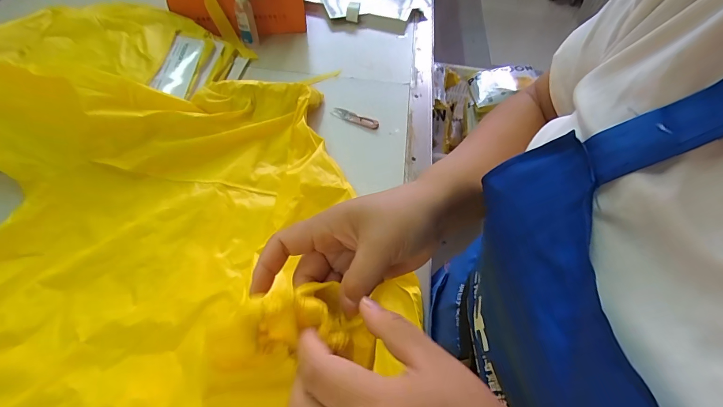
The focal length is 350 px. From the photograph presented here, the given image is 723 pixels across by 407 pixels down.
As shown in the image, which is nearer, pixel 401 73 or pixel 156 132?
pixel 156 132

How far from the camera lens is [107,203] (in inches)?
21.09

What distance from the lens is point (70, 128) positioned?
21.73 inches

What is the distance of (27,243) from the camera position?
0.486m

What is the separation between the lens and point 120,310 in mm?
453

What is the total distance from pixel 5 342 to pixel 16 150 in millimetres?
303

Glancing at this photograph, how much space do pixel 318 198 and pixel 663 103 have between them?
0.438m

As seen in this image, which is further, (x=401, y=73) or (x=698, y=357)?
(x=401, y=73)

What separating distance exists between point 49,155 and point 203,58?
0.320 m

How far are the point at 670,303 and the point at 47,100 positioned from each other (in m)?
0.784

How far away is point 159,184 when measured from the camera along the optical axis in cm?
56.6

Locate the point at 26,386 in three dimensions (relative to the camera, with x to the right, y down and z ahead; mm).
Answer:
(-381, 209, 394)

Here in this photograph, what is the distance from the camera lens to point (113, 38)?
68.9cm

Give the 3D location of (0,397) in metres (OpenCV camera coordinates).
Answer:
(-0.404, 0.217, 0.389)

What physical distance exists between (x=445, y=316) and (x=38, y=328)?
50.2 centimetres

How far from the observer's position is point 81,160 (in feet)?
1.803

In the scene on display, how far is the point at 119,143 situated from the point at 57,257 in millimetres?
193

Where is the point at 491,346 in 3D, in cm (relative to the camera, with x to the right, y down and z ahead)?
(9.0, 9.9, 24.0)

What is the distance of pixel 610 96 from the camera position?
191 mm

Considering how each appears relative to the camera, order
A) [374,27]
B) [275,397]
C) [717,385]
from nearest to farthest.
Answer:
[717,385]
[275,397]
[374,27]

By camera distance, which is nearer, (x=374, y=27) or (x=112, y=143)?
(x=112, y=143)

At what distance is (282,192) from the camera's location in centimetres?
54.8

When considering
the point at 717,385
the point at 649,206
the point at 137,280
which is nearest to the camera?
the point at 717,385
